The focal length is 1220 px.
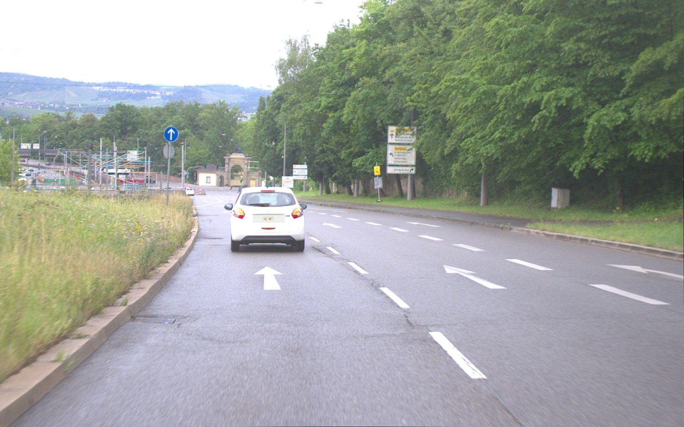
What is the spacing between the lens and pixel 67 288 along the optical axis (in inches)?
515

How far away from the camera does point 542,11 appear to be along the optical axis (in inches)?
1674

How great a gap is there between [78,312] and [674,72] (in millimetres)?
35352

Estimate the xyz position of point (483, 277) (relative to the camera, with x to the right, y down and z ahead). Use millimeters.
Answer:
(2393, 1132, 20276)

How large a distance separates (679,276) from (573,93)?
20.6 metres

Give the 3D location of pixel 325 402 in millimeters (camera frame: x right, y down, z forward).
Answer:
(-104, 1408, 8923)

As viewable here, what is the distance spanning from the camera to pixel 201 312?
1502cm

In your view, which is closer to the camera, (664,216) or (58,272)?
(58,272)

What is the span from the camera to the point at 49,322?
33.3 feet

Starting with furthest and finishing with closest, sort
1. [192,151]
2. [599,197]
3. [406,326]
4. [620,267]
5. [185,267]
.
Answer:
[599,197] → [192,151] → [620,267] → [185,267] → [406,326]

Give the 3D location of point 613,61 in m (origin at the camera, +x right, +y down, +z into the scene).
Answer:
(9.23, -4.97, 41.09)

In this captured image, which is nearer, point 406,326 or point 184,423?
point 184,423

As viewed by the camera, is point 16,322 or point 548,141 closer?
point 16,322

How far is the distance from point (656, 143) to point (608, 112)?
88.6 inches

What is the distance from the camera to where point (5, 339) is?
9178 millimetres

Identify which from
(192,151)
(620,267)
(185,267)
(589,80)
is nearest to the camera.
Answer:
(185,267)

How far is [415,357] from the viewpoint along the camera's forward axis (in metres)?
11.2

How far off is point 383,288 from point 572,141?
25065mm

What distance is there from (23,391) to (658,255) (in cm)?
1976

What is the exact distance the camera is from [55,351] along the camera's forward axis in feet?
33.0

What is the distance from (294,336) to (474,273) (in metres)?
9.08

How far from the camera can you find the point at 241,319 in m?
14.1

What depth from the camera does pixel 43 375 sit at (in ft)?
30.1
